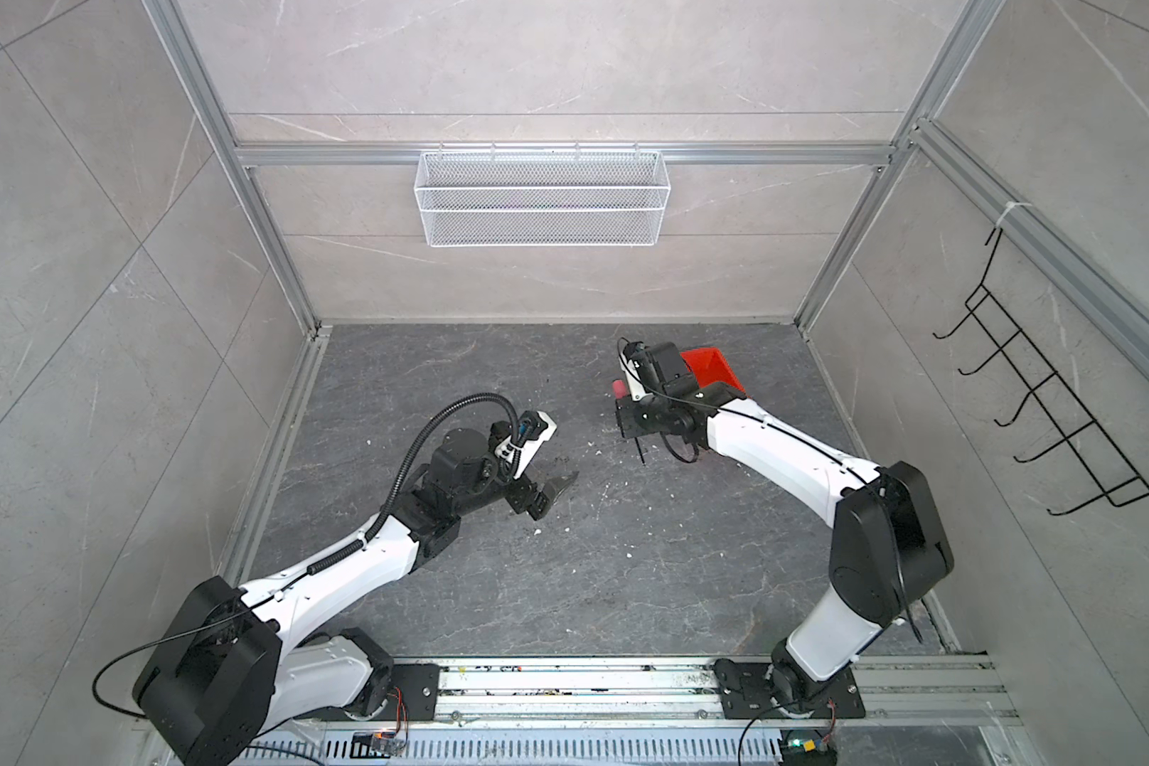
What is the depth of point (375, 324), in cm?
123.6
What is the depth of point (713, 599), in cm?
83.9
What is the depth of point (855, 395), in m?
1.113
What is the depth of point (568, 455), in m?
1.004
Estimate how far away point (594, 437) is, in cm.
103.1
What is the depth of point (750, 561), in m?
0.876
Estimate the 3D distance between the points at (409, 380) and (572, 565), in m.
0.520
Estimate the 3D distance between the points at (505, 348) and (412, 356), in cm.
21.3
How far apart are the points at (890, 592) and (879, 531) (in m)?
0.055
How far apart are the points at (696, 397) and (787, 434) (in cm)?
12.1
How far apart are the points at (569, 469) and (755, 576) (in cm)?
35.8
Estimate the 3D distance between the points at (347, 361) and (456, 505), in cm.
63.0
